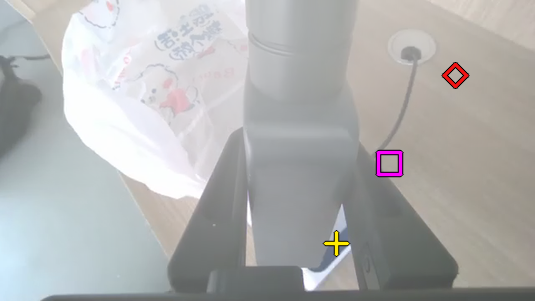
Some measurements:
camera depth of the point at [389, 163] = 29.2cm
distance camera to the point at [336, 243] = 22.0cm
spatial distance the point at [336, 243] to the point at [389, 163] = 12.0cm
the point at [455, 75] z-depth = 32.4cm
